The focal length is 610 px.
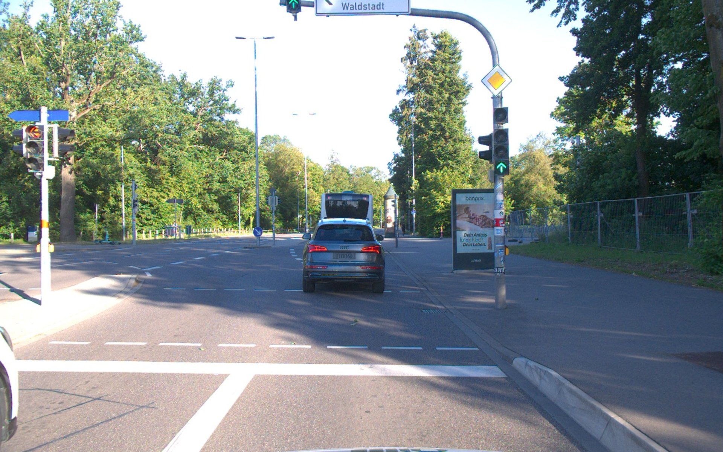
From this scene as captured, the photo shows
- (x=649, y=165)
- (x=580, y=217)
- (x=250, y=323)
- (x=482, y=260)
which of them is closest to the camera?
(x=250, y=323)

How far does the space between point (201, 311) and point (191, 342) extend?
2.97 m

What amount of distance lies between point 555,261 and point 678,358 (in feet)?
47.2

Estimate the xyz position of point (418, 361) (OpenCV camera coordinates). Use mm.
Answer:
(589, 1525, 6976)

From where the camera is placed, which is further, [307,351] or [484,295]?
[484,295]

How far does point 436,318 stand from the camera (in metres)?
10.5

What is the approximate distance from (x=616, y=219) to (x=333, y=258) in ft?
64.4

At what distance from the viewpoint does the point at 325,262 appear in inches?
508

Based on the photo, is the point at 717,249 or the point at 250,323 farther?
the point at 717,249

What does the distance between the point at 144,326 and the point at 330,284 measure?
200 inches

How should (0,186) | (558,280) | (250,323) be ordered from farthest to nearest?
(0,186) > (558,280) > (250,323)

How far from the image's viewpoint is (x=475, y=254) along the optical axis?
18397mm

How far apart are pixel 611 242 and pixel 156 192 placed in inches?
2361

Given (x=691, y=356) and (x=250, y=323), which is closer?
(x=691, y=356)

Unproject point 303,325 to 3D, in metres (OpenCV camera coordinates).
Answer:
(-0.99, 1.51, 9.35)

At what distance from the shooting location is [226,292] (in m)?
13.6

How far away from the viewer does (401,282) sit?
16.4 m

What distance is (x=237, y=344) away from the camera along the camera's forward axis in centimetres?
788

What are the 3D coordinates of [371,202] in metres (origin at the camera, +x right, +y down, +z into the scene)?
(0.20, -0.91, 28.59)

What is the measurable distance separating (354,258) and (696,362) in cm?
777

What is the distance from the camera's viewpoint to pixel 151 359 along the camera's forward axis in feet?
22.6

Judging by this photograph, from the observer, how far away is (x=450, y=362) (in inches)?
275

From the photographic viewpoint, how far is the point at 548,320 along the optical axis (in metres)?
9.54
